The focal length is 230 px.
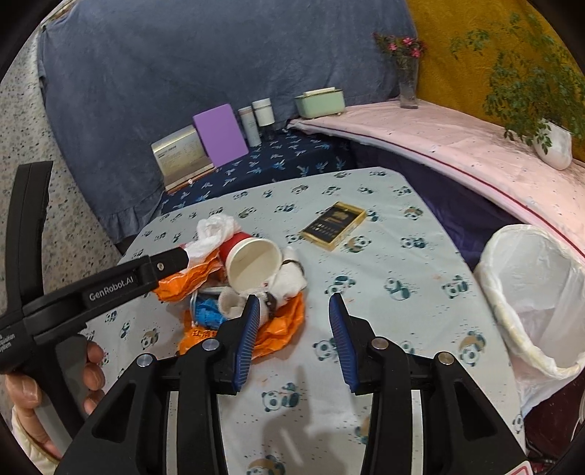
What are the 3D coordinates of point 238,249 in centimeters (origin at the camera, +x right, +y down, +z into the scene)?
(-6.0, 0.4, 24.3)

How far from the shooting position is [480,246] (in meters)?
0.505

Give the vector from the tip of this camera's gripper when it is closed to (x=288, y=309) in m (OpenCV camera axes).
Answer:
(-0.007, 0.029, 0.098)

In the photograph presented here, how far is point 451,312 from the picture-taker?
0.187 m

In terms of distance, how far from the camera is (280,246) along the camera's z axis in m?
0.333

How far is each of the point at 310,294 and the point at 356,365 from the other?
0.186 metres

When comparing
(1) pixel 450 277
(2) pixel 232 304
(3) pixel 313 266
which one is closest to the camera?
(2) pixel 232 304

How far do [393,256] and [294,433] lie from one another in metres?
0.230

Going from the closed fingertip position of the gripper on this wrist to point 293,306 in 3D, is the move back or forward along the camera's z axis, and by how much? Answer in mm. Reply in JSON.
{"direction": "forward", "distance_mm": 99}

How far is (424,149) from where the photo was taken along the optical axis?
16.35 inches

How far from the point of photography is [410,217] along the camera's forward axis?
317mm

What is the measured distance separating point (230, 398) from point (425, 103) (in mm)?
1380

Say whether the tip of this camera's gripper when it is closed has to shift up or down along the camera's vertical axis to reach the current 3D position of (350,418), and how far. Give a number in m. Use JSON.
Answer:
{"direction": "down", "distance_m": 0.109}

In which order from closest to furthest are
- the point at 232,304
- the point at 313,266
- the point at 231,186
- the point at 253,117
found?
the point at 232,304 < the point at 313,266 < the point at 231,186 < the point at 253,117

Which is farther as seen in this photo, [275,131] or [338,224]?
[275,131]

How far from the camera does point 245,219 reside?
0.416 meters

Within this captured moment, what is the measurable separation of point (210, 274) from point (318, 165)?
631mm

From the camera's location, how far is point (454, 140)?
0.458m

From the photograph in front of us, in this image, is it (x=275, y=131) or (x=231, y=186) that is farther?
(x=275, y=131)

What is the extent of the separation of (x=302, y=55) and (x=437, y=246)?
101.1cm

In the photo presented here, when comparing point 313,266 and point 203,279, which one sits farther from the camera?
point 313,266

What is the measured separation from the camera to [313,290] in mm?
259

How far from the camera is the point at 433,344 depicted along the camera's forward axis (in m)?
0.171

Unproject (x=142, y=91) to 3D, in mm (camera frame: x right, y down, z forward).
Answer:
(-610, -619, 592)

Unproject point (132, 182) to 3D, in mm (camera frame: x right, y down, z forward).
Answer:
(-686, -270, 755)

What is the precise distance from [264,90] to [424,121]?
68.7 cm

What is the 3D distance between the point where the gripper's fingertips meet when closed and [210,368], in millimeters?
69
